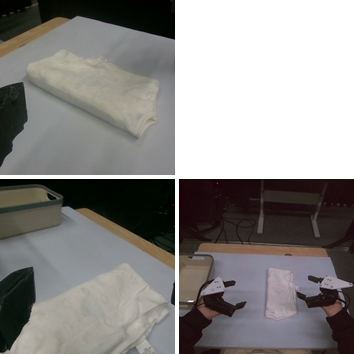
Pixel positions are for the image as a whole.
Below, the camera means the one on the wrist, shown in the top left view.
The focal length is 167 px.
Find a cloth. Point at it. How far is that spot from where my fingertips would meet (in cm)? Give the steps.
Where the fingertips would meet: pixel (108, 92), depth ≈ 11.2 cm
Cloth: pixel (95, 86), depth ≈ 31.5 cm
Ahead = object depth - fingertip depth = 31.5 - 11.2 = 20.3 cm
Right of the fingertips ≈ -0.4 cm
Down from the fingertips ≈ 0.0 cm
Distance = sqrt(ahead^2 + right^2 + down^2) = sqrt(20.3^2 + (-0.4)^2 + 0.0^2) = 20.3 cm
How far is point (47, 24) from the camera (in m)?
0.621
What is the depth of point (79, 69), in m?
0.371
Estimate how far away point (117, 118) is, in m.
0.264
